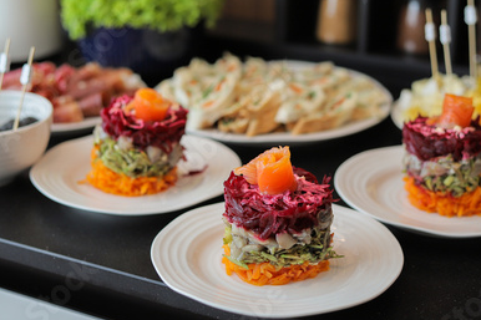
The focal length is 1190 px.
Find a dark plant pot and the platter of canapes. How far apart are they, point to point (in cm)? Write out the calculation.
Dark plant pot: pixel (142, 50), depth ≈ 146.5 cm
Platter of canapes: pixel (276, 100), depth ≈ 127.4 cm
Gap in the image plane ≈ 17.2 cm
Depth gap = 146.5 - 127.4 = 19.1 cm
Total distance = sqrt(gap in the image plane^2 + depth gap^2) = sqrt(17.2^2 + 19.1^2) = 25.7 cm
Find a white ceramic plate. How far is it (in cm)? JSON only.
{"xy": [290, 298], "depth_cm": 95.9}
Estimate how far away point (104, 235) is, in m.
1.076
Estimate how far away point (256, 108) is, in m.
1.257
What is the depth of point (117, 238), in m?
1.070
